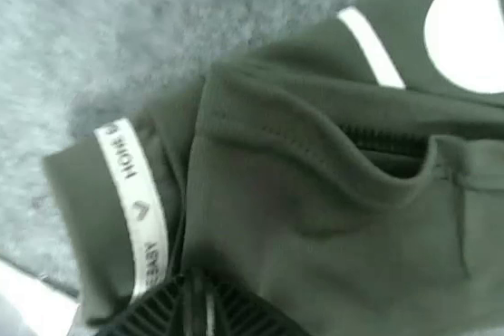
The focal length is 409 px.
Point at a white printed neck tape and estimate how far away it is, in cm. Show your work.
Location: (134, 200)
Edge pixels: (118, 120), (154, 286)
Size in the image = √((154 − 118)² + (286 − 120)²) = 170 px
Real size ≈ 5.0 cm
Distance = focal length × real size ÷ size in the image = 409 × 5.0 ÷ 170 = 12.0 cm
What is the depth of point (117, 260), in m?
0.12
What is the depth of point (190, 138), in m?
0.12
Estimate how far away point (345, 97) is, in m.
0.12
